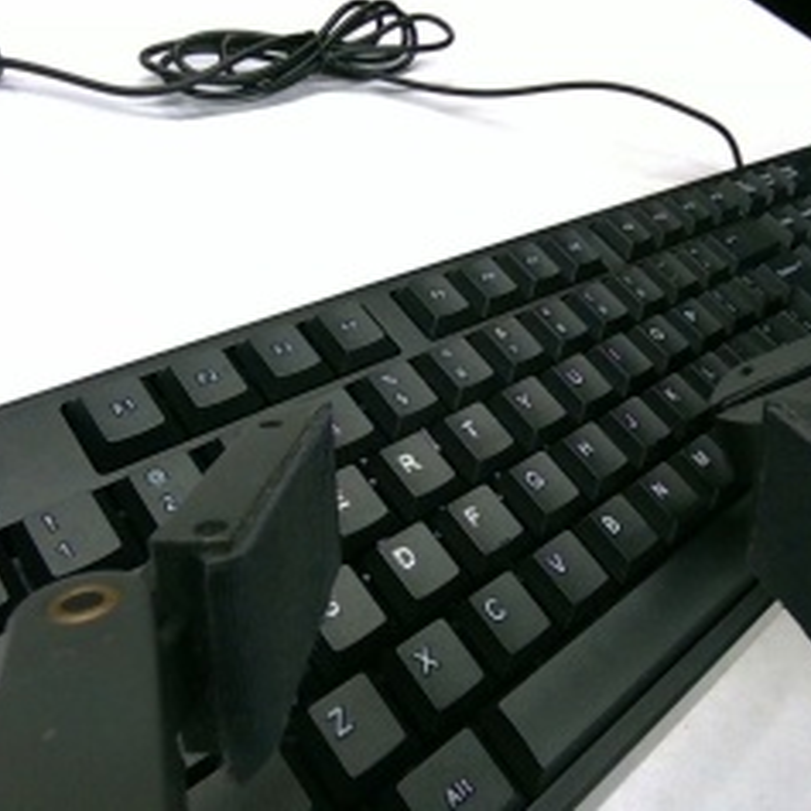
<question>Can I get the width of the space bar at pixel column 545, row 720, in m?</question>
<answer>0.016 meters.</answer>
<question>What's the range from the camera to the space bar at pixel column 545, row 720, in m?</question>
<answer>0.142 meters.</answer>
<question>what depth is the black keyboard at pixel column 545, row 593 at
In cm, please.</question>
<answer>16.0 centimeters.</answer>
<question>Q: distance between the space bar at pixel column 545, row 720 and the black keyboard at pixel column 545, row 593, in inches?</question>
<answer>1.1 inches.</answer>
